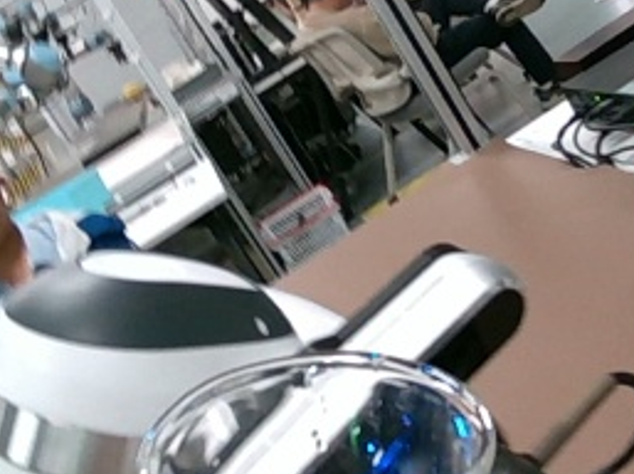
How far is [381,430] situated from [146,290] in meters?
0.126

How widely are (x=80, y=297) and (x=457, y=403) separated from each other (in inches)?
5.76

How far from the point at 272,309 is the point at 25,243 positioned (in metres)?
1.863

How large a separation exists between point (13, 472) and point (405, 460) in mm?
142

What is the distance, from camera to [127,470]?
25.4 centimetres

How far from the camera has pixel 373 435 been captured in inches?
6.41

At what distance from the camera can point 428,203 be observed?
1.266m

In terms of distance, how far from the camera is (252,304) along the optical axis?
281mm

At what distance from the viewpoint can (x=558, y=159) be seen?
1.131m

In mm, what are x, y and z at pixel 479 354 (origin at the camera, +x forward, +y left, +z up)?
(285, -49, -35)

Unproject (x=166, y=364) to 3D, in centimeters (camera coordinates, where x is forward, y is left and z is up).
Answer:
(26.0, 3.9, -3.3)

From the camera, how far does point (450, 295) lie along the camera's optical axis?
0.285 metres

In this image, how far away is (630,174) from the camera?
973 mm

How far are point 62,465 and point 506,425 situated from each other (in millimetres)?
501

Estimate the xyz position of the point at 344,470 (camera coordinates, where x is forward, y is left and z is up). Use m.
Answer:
(0.163, -0.005, -0.039)

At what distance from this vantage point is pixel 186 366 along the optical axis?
0.853ft

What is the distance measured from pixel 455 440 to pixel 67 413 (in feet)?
0.445

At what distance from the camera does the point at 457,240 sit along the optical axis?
1.085m
